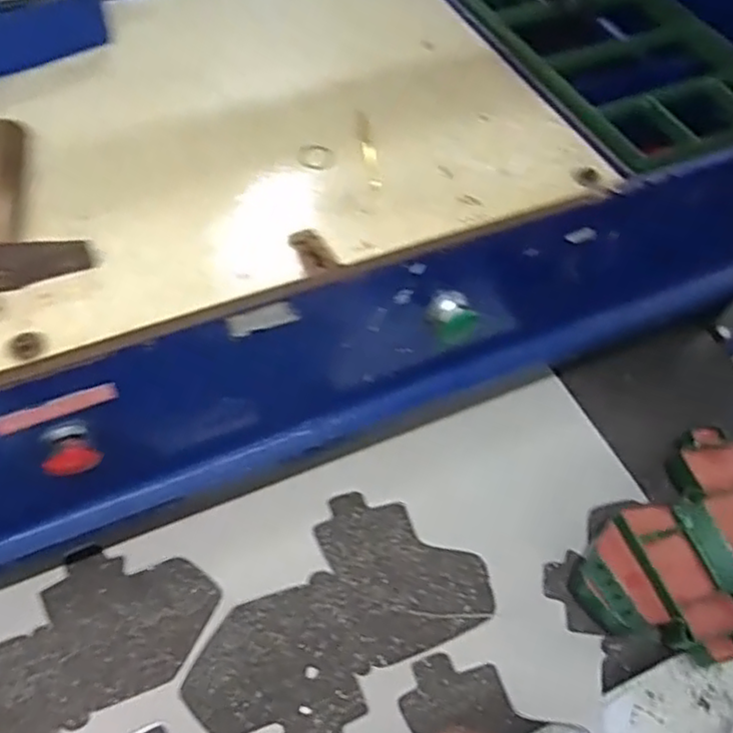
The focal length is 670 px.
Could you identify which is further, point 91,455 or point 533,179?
point 533,179

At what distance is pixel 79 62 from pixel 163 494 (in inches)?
15.79

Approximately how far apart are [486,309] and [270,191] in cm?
21.7

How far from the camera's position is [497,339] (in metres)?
0.669

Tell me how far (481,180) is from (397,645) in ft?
1.439

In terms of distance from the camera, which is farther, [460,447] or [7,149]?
[460,447]

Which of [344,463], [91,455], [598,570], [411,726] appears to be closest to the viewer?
[91,455]

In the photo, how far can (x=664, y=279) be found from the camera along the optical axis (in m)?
0.749

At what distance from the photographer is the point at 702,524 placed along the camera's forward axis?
731 millimetres

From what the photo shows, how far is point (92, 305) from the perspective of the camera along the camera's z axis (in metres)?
0.469

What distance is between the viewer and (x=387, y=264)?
52.0cm

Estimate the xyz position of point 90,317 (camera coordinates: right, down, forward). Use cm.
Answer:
(-19.2, -3.3, 46.1)

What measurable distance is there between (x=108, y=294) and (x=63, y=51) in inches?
11.89

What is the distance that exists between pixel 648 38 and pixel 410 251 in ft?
1.407

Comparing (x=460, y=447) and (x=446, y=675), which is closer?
(x=446, y=675)

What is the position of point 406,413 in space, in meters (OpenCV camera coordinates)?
(0.040, 0.049, 0.695)

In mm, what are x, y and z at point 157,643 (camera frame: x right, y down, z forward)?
(-202, 267, 616)

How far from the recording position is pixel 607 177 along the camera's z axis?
1.929ft

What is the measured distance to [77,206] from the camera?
526mm

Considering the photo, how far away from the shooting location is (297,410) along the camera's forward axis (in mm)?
617

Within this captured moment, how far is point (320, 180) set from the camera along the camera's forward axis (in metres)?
0.569

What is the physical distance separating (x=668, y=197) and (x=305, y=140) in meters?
0.319

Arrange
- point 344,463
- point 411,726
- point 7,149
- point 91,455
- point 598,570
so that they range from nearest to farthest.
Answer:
point 91,455, point 7,149, point 411,726, point 598,570, point 344,463
